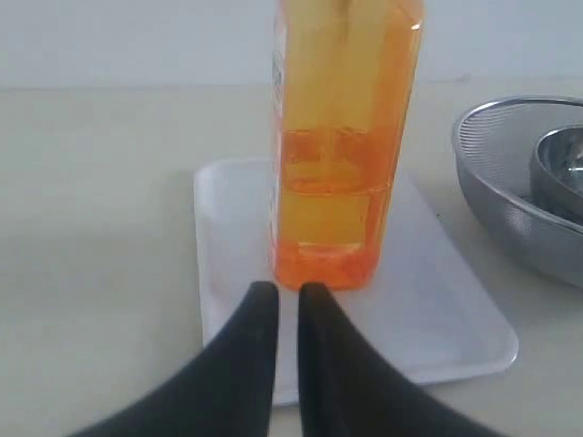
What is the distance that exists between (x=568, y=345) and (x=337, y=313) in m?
0.307

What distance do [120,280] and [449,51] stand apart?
0.501 metres

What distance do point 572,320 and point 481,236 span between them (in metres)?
0.095

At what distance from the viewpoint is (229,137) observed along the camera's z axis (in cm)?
55.3

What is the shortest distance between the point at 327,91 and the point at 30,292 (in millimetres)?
243

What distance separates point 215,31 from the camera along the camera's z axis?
2.006 ft

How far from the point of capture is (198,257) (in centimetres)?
39.5

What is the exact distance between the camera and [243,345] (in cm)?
8.6

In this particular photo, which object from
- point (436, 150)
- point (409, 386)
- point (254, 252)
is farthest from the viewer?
point (436, 150)

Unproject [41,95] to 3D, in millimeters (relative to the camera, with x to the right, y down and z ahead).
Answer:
(-292, -143, 618)

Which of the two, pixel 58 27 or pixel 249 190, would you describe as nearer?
pixel 249 190

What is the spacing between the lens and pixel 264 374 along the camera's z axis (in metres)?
0.082

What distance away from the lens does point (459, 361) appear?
1.089ft

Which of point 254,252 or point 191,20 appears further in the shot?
point 191,20

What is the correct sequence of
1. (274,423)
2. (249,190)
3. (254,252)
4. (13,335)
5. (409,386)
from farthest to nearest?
(249,190)
(254,252)
(13,335)
(274,423)
(409,386)

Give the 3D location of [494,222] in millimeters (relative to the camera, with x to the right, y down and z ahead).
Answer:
(146, 3, 379)

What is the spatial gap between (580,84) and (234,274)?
568 mm

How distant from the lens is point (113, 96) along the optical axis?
62.3 cm

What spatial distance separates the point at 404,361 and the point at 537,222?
123mm

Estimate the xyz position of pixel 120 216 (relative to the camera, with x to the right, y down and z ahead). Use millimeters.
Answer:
(-141, -2, 437)

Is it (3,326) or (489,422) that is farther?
(3,326)

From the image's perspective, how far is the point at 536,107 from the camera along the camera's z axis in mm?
475

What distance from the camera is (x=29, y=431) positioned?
286 mm
